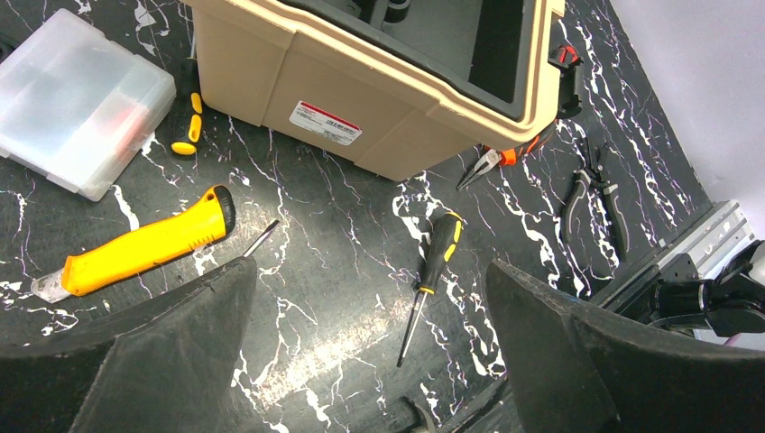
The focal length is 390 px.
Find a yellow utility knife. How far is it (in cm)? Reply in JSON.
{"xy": [166, 239], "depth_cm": 28.8}
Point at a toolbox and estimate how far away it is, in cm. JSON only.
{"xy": [397, 81], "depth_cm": 21.6}
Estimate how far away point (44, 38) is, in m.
0.263
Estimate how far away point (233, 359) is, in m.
0.129
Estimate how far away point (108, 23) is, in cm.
32.0
